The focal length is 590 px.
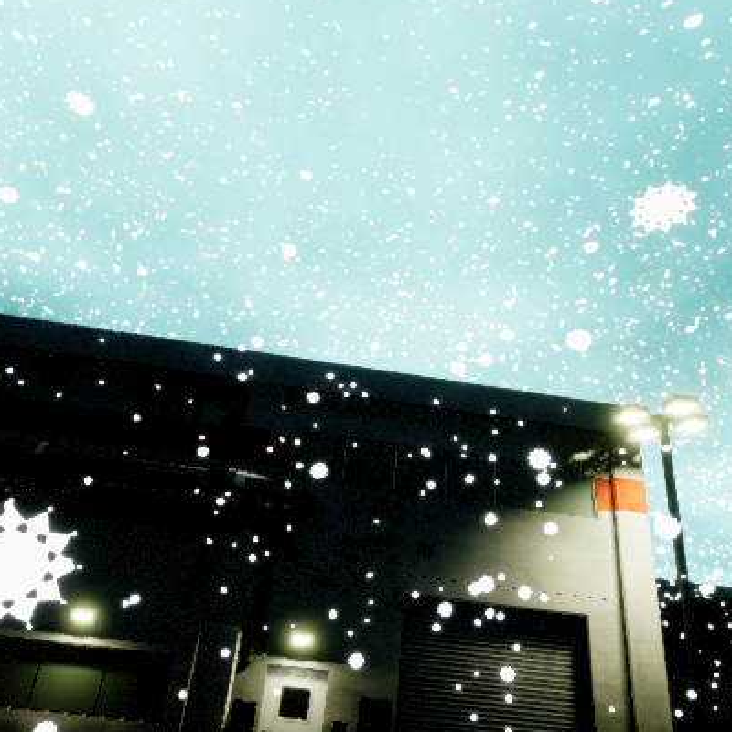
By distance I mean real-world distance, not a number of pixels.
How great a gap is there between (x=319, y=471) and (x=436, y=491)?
435 inches

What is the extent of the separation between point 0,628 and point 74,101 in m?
14.4

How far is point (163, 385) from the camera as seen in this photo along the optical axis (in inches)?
672

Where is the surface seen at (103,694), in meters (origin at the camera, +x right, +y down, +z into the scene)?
(-6.11, 7.75, 13.09)

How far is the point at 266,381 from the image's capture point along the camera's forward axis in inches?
680

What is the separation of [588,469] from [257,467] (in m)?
9.82

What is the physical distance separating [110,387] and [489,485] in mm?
11313

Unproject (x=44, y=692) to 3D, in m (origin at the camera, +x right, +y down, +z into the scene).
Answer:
(-7.40, 7.63, 12.98)

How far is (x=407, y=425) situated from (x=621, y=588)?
24.5ft

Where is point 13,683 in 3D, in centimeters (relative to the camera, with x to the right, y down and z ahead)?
(-812, 742, 1300)

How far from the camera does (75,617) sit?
13575 mm

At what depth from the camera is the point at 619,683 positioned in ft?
47.3

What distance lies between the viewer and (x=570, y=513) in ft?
54.9

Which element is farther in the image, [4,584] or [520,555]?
[520,555]

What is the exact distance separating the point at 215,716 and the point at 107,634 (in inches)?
129

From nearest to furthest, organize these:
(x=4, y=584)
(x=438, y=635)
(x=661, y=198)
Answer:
(x=4, y=584) < (x=661, y=198) < (x=438, y=635)

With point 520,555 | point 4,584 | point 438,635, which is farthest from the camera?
point 520,555

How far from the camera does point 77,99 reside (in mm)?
3594

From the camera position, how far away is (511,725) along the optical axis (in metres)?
13.9

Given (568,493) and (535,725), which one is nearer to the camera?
(535,725)

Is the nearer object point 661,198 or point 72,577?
point 661,198

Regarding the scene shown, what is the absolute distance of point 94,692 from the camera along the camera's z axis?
1309 cm

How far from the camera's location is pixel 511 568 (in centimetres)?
1559
